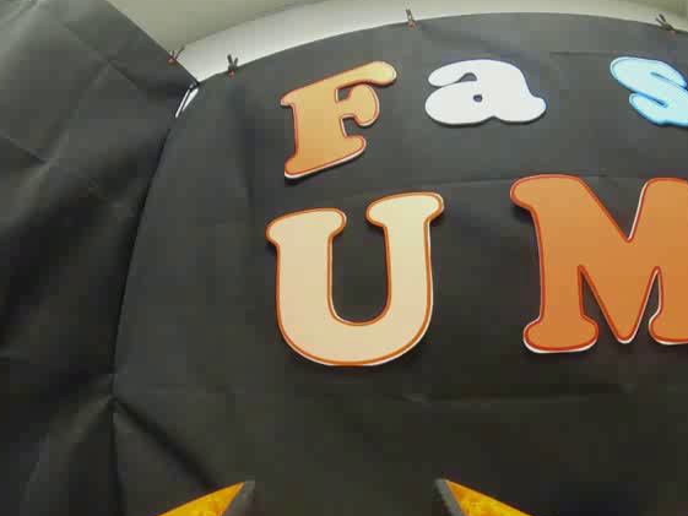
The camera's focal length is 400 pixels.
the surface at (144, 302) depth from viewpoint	73.2 cm
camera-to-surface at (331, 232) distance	70.7 cm
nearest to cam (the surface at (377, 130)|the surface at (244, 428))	The surface at (244, 428)
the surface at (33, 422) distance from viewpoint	44.5 cm
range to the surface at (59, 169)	58.7 cm
